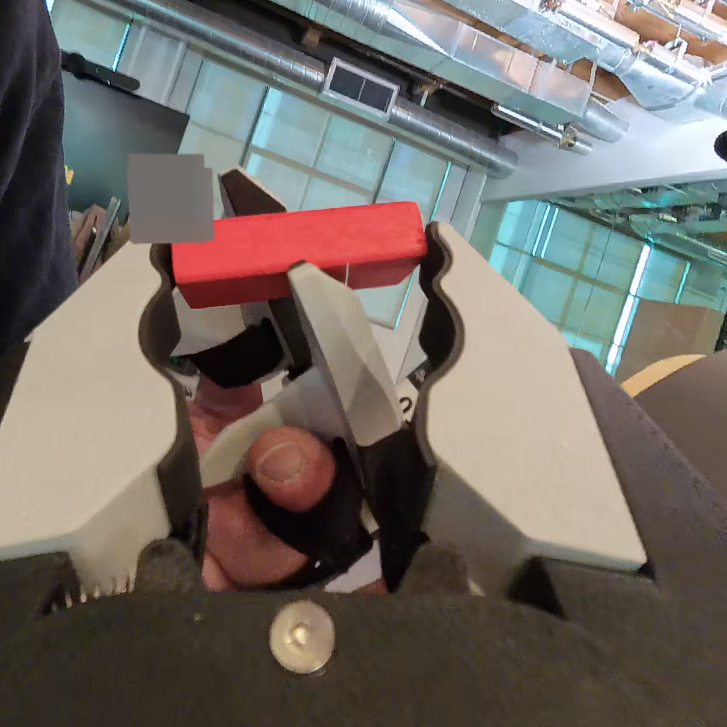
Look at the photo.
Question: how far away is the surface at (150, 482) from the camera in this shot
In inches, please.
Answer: 2.7

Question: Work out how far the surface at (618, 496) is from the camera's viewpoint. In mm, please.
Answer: 75

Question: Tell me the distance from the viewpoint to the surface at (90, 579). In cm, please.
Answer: 6.6

